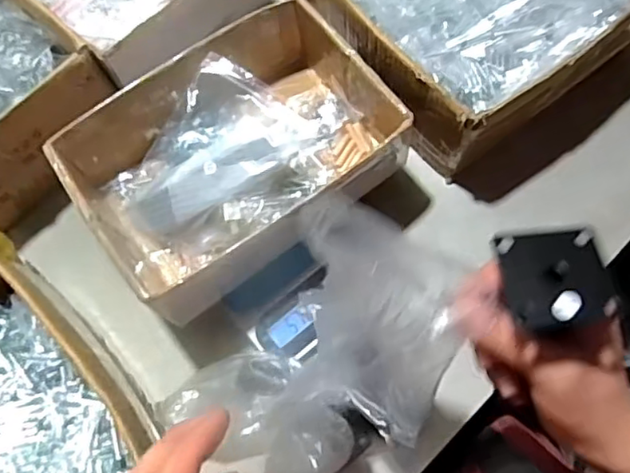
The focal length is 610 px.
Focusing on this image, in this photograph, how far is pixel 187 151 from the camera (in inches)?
21.26

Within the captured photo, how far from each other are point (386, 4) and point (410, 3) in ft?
0.073

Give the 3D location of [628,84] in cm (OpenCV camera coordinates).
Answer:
(32.5, -15.8, 58.8)

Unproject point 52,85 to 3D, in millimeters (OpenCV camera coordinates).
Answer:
(-214, -127, 522)

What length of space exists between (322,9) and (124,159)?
22.9 centimetres

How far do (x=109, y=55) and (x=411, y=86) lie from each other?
0.265 metres

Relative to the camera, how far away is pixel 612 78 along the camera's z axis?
580 mm

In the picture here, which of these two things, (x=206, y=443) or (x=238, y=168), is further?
(x=238, y=168)

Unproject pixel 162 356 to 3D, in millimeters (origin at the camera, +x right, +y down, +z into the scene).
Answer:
(-130, 103, 562)

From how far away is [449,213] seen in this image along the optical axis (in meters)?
0.579

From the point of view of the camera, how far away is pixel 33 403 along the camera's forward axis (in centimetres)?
48.5

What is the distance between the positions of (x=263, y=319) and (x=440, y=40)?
294 mm

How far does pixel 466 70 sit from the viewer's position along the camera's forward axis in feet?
1.702

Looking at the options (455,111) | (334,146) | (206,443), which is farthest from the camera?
(334,146)

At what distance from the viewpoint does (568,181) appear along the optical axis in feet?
1.873

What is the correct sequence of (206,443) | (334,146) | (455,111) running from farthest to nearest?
(334,146) → (455,111) → (206,443)

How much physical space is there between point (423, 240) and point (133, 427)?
29.2 cm

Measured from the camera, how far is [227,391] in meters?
0.526

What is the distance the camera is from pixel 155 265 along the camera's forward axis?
0.537 meters

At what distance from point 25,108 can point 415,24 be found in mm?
336

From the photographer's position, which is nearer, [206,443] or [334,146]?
[206,443]

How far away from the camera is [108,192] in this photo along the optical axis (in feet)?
1.845
